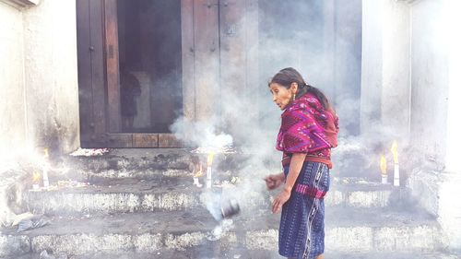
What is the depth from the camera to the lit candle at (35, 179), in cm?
541.4
